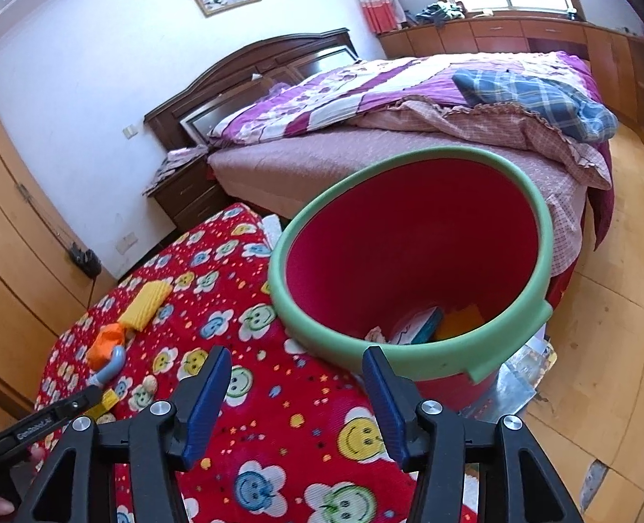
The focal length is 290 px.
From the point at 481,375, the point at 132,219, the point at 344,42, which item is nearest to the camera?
the point at 481,375

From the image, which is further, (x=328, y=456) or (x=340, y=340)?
(x=340, y=340)

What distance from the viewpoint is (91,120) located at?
1.321 metres

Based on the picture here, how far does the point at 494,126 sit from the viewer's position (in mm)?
443

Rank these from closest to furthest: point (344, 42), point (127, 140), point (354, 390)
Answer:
point (354, 390), point (127, 140), point (344, 42)

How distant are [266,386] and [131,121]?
7.074 feet

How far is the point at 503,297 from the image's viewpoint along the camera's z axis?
290 mm

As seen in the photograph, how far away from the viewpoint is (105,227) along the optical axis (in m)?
1.623

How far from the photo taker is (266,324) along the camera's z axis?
21.8 cm

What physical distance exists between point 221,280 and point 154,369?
12.4 cm

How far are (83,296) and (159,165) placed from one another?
43.37 inches

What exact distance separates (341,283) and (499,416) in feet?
0.894

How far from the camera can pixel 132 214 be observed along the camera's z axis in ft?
5.671

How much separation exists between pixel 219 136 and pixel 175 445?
5.983ft

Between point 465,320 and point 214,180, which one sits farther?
point 214,180

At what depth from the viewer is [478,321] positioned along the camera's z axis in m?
0.362

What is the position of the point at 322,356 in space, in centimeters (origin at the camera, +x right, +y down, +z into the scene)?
(0.1, 6.1, 17.8)

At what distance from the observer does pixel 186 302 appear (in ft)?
1.004

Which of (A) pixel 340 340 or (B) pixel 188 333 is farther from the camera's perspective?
(B) pixel 188 333

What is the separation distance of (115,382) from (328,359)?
0.263m

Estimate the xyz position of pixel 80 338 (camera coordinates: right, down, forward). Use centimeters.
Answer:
(-45.1, 13.9, 38.0)

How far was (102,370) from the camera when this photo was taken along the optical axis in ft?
0.809

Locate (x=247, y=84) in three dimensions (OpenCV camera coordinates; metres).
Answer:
(-0.540, -1.369, 1.848)
